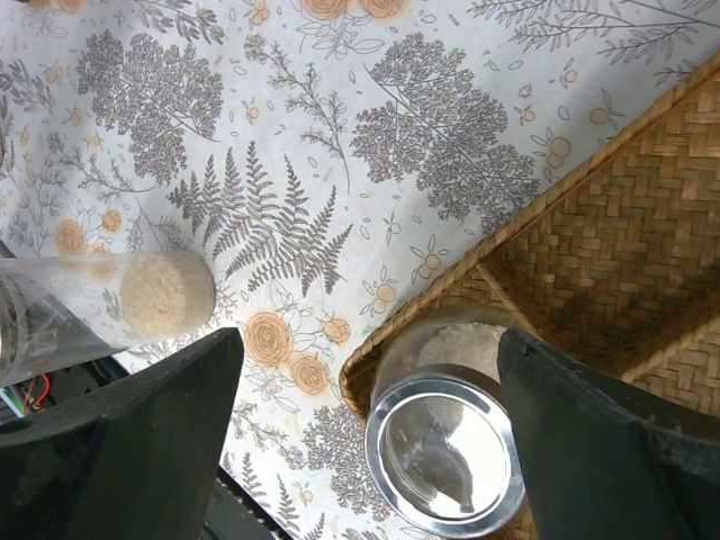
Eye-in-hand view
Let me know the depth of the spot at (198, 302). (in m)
0.351 m
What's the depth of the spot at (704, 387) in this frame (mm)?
243 mm
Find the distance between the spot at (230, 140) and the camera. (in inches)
13.8 in
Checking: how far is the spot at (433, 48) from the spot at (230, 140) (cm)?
15.5 cm
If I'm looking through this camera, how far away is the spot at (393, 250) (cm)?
30.6 cm
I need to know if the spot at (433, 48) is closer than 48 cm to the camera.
yep
